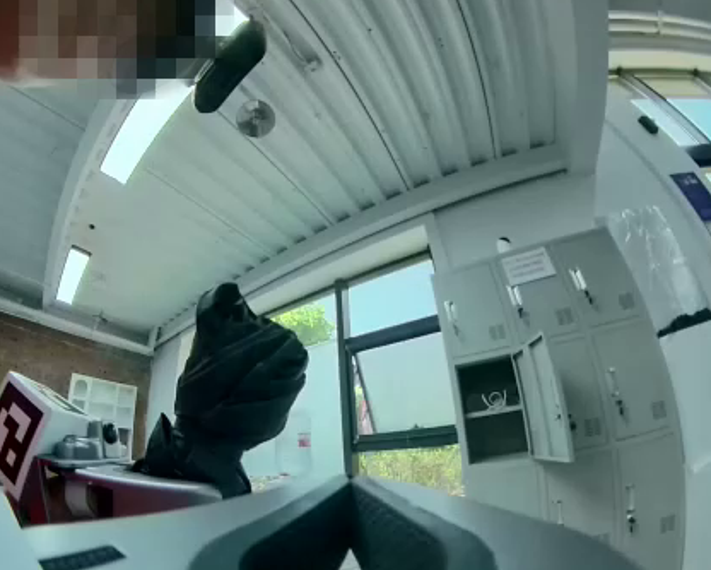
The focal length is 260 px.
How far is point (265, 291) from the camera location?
2.657m

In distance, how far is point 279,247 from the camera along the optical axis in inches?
101.88

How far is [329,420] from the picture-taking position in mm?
1964

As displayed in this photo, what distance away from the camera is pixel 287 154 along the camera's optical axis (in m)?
1.819

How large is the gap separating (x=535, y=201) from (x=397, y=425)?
6.557 feet

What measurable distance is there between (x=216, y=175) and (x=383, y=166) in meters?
1.269

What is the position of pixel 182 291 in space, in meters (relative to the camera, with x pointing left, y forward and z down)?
(2.200, 2.956, 0.005)

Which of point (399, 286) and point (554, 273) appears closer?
point (554, 273)

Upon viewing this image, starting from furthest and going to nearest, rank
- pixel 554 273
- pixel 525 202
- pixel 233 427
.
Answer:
1. pixel 525 202
2. pixel 554 273
3. pixel 233 427

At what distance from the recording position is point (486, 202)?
1888mm

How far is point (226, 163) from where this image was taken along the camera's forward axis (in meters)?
1.789

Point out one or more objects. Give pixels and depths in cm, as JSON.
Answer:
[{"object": "umbrella", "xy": [235, 387], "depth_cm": 15.0}]

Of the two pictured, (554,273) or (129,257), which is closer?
(554,273)

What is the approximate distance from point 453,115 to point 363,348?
1891 mm

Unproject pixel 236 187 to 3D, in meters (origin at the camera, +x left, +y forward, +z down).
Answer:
(0.928, 1.966, -0.803)

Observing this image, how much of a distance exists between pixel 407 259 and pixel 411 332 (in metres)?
0.721

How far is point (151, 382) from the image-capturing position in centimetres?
337.5

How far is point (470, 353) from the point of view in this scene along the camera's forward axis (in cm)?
101.3
